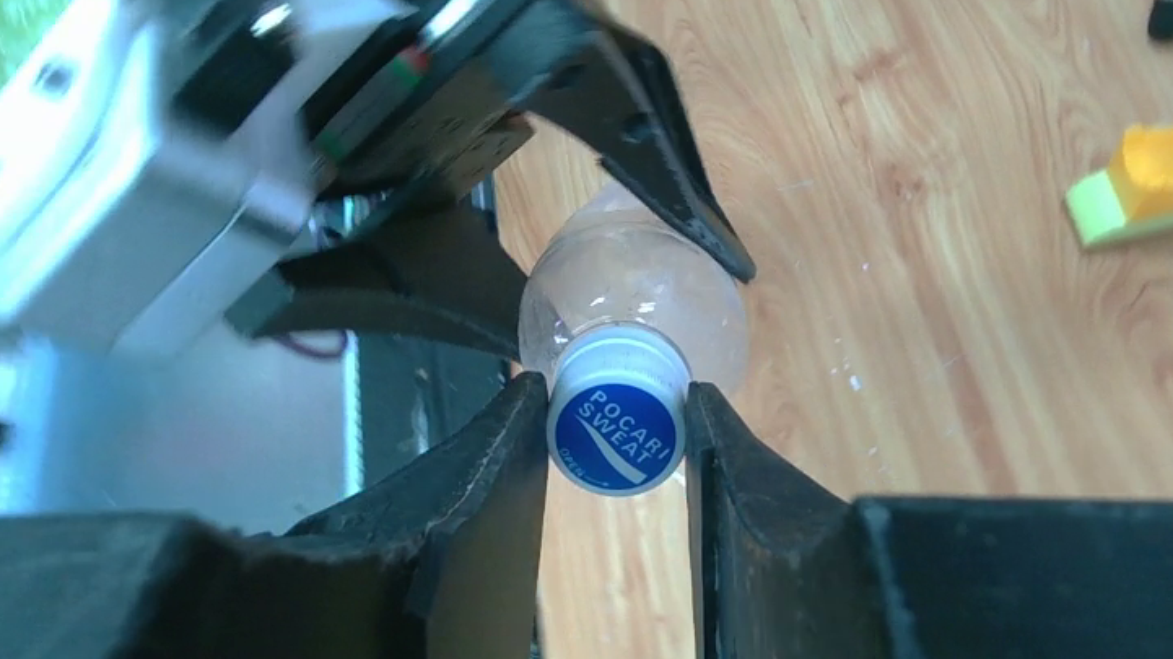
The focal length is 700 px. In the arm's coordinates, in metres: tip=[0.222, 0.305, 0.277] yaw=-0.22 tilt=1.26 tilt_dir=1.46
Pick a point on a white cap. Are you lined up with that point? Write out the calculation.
White cap: at (622, 376)
Spot straight below the gripper: (619, 391)
Gap right in the image ≈ 0.005 m
Gap up in the image ≈ 0.000 m
Image right, in the arm's axes = (cos(yaw), sin(yaw)) = (cos(-0.22), sin(-0.22)) = (0.976, -0.218)
Image up, in the arm's axes = (-sin(yaw), cos(yaw)) = (0.218, 0.976)
Move = gap right · image right + gap up · image up = 0.005 · (0.976, -0.218) + 0.000 · (0.218, 0.976) = (0.005, -0.001) m
New position = tip + move = (0.222, 0.305) + (0.005, -0.001) = (0.227, 0.304) m
Length of the move = √(0.005² + (-0.001)²) = 0.005 m
Lined up (within 0.02 m)? 0.005 < 0.02, so yes
